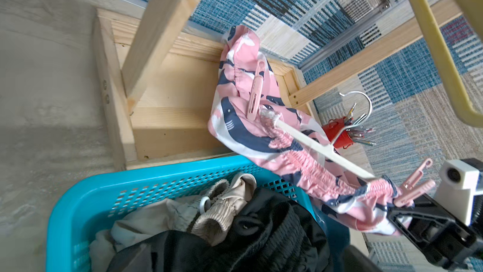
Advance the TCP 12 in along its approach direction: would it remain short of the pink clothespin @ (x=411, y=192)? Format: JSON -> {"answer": false}
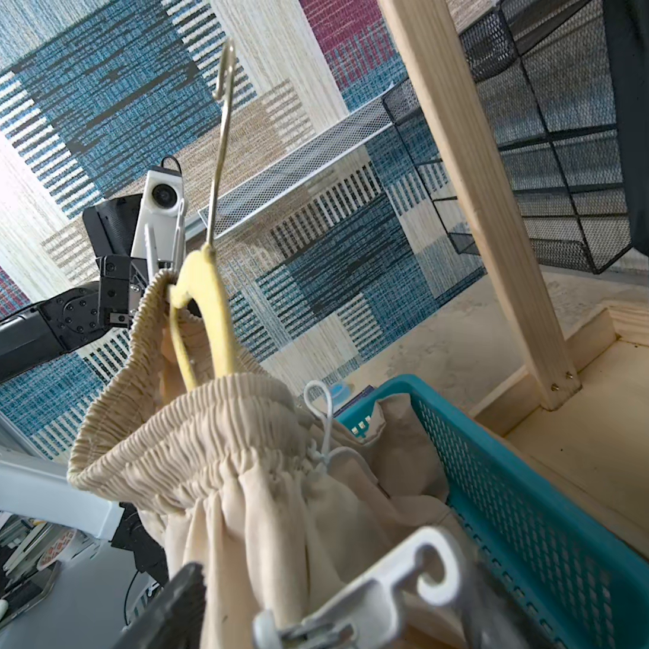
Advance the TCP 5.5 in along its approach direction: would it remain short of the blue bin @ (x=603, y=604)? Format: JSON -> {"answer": false}
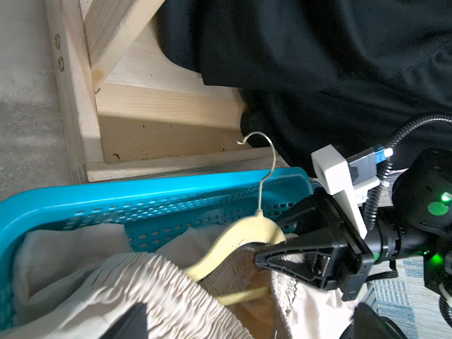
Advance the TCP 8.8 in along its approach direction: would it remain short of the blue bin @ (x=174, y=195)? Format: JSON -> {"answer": false}
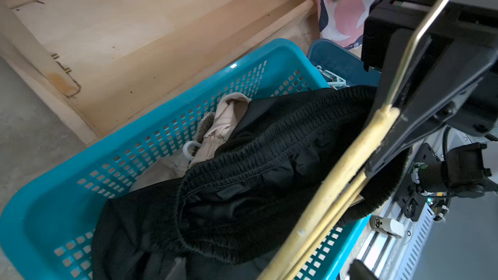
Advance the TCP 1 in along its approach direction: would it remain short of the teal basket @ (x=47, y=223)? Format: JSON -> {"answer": true}
